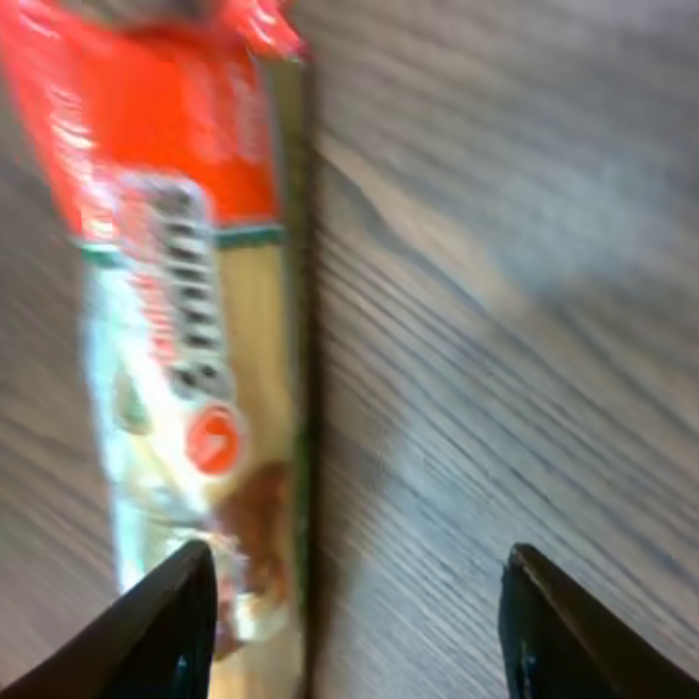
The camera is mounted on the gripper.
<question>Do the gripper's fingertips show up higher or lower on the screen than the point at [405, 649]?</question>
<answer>higher</answer>
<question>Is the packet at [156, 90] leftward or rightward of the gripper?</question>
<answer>left</answer>
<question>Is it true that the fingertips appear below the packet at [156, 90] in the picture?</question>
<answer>yes</answer>
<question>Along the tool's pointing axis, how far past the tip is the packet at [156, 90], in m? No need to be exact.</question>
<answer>0.08 meters</answer>
